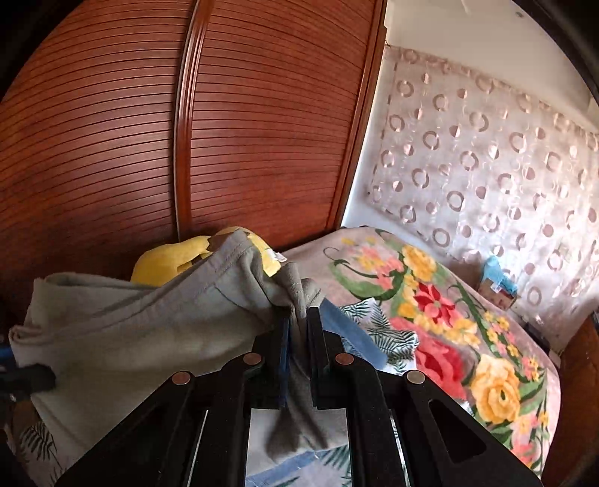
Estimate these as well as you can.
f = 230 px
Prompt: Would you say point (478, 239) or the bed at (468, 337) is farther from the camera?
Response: Point (478, 239)

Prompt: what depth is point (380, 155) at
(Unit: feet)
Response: 5.6 feet

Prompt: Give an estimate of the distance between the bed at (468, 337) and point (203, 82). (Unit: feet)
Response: 3.9 feet

